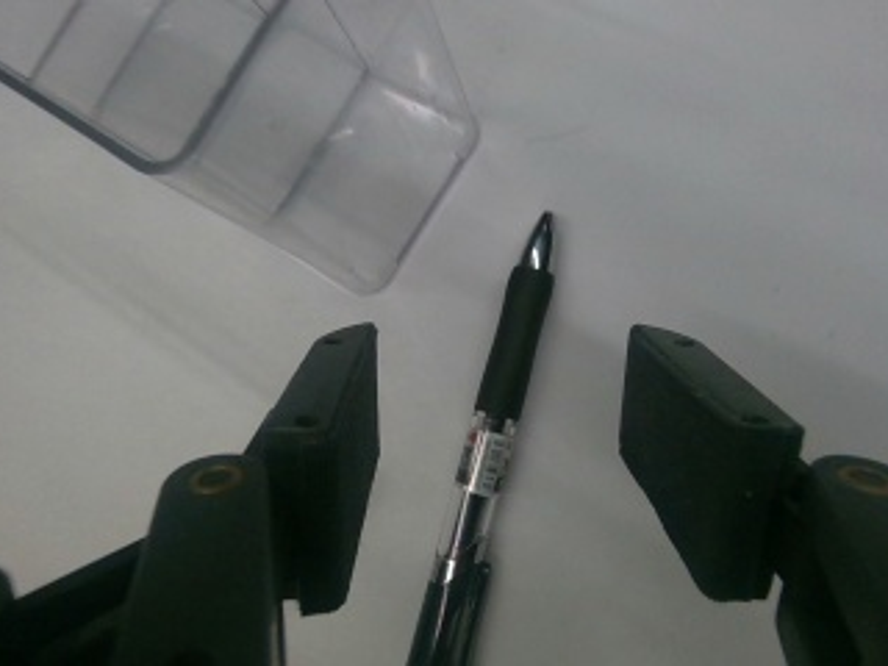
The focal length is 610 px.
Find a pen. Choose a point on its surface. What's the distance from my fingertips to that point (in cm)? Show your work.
Where the fingertips would meet: pixel (483, 368), depth: about 11.2 cm
Pen: pixel (453, 600), depth: about 14.6 cm
Ahead = object depth - fingertip depth = 14.6 - 11.2 = 3.4 cm
Right of the fingertips: about -0.5 cm
Down from the fingertips: about 5.8 cm
Total distance = sqrt(ahead^2 + right^2 + down^2) = sqrt(3.4^2 + (-0.5)^2 + 5.8^2) = 6.7 cm
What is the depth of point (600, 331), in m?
0.155
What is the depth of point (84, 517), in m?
0.184
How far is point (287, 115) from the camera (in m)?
0.098
